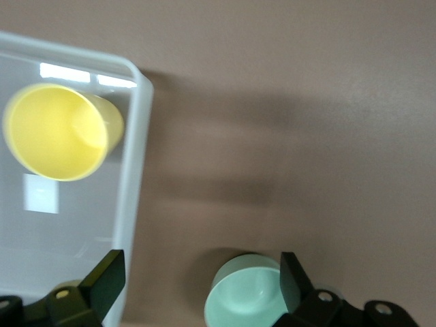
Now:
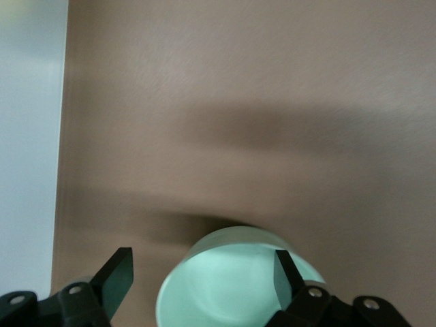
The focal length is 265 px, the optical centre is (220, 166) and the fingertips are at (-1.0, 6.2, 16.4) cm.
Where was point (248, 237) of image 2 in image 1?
[257, 262]
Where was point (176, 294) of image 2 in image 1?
[215, 301]
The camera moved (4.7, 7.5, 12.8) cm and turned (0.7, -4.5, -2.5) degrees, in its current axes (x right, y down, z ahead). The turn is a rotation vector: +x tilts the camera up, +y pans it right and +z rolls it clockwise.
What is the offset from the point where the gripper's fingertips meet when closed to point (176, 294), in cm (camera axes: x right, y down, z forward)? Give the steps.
Same point in image 1: (215, 301)
Lens distortion: small
With the camera's turn undone = (215, 301) rotated by (-0.7, 4.5, 2.5) degrees = (230, 305)
Disparity in x = 230 − 176 = 54 px
Pixels from centre = 230 − 220 = 10 px
Depth = (focal length × move right − pixels from centre × move ahead) ÷ disparity = (265 × 4.7 − 10 × 12.8) ÷ 54 = (1245.5 − 128) ÷ 54 = 1117.5 ÷ 54 = 20.7 cm
Right of the camera = (x − centre x) × depth ÷ focal length = (176 − 220) × 20.7 ÷ 265 = -3.4 cm
Down from the camera = (y − centre y) × depth ÷ focal length = (294 − 166) × 20.7 ÷ 265 = 10.0 cm
From the fingertips = (right, down, depth) − fingertips = (-3.4, 10.0, 20.7) − (-1.0, 6.2, 16.4) = (-2.4, 3.8, 4.3) cm
Would closing now pinch that exact spot? no
